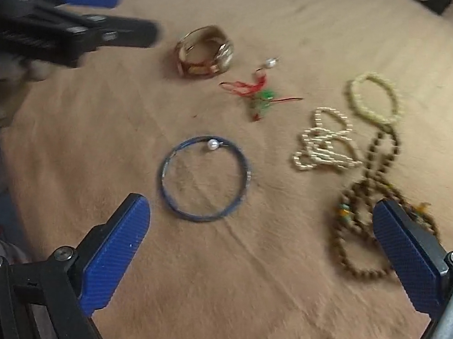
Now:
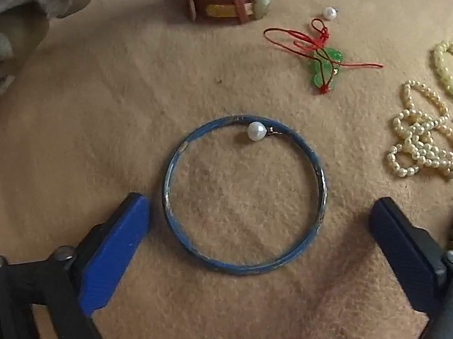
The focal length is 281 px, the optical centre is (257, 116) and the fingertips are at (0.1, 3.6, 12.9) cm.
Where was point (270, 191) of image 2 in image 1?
[219, 177]
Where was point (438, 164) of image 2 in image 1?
[330, 162]
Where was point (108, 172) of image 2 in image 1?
[131, 169]
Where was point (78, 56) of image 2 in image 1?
[110, 102]
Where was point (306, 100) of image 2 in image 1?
[245, 124]
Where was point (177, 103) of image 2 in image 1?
[170, 129]
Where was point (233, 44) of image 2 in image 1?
[204, 91]
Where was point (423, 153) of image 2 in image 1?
[319, 155]
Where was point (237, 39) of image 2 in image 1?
[207, 88]
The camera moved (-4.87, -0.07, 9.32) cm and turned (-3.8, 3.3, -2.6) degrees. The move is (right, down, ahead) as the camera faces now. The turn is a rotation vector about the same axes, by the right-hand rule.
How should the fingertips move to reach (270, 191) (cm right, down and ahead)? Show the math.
In image 1: (219, 177)
Lens distortion: small
With the camera's turn undone = (219, 177) rotated by (3.8, -3.3, 2.6) degrees = (201, 156)
Shift in x = 201 - 270 = -69 px
Pixels from centre = 201 - 257 = -56 px
Depth = (focal length * move right - pixels from centre * move ahead) / shift = (281 * (-4.87) - (-56) * 9.32) / (-69) = (-1368.47 - (-521.92)) / (-69) = -846.55 / (-69) = 12.3 cm
Right of the camera = (x - centre x) * depth / focal length = (270 - 257) * 12.3 / 281 = 0.6 cm
Down from the camera = (y - centre y) * depth / focal length = (191 - 116) * 12.3 / 281 = 3.3 cm
Offset = (right, down, depth) - fingertips = (0.6, 3.3, 12.3) - (0.1, 3.6, 12.9) = (0.5, -0.3, -0.6) cm
Would closing now pinch that exact spot? yes
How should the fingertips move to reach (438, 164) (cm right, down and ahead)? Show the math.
In image 1: (330, 162)
Lens distortion: too large to triangulate
Depth by eye ≈ 11.7 cm
Right of the camera ≈ 9.0 cm
Down from the camera ≈ 2.4 cm
Offset = (right, down, depth) - fingertips = (9.0, 2.4, 11.7) - (0.1, 3.6, 12.9) = (8.9, -1.2, -1.2) cm
Would closing now pinch that exact spot? no
